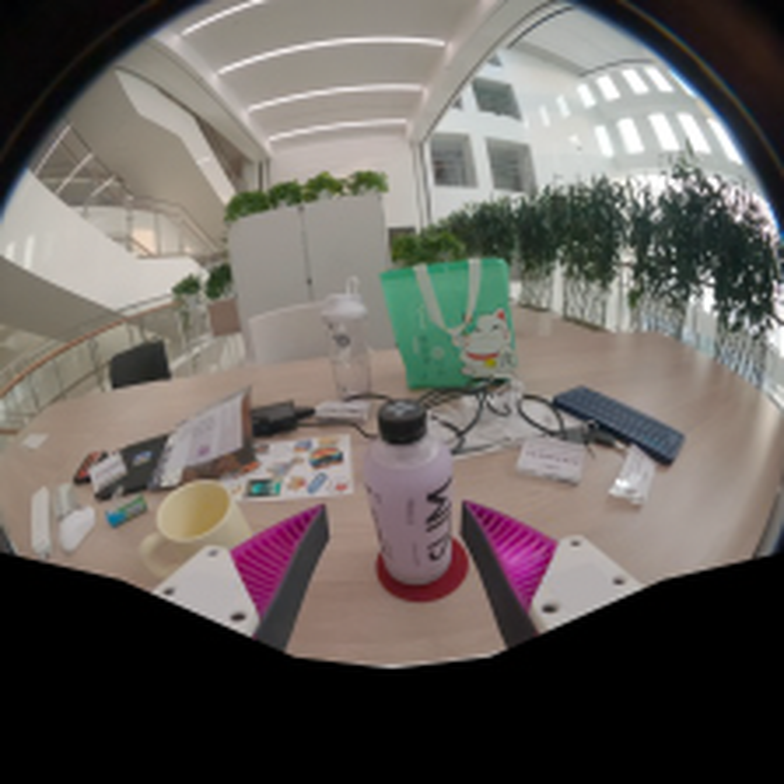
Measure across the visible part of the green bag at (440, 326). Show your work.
Physical span ≈ 23.3 cm
Edge pixels: (395, 332), (510, 317)
Span in pixels = √((510 − 395)² + (332 − 317)²) = 116 px
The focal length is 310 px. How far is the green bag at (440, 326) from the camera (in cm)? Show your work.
Depth = focal length × physical span / span in pixels = 310 × 23.3 / 116 = 62.3 cm
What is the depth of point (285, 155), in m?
5.941
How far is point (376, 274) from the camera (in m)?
2.752
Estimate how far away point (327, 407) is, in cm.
57.2
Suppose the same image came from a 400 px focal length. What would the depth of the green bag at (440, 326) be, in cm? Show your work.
Depth = focal length × physical span / span in pixels = 400 × 23.3 / 116 = 80.3 cm
